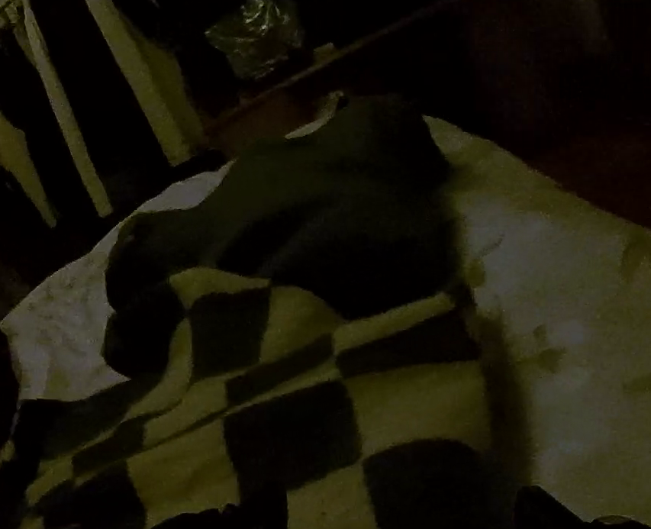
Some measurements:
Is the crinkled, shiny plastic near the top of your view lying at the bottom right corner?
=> No, it's near the top, left of centre.
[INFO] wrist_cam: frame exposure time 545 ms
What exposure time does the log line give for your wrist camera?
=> The log line gives an exposure time of 545 ms.
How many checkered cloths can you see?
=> You can see one checkered cloth.
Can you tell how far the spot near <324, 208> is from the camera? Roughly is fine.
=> 33 centimetres
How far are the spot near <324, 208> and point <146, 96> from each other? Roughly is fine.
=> 172 centimetres
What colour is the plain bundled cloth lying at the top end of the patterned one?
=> Very dark, almost black
